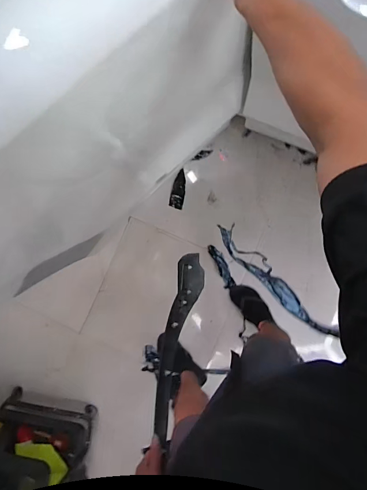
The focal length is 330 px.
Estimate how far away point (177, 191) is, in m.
1.563
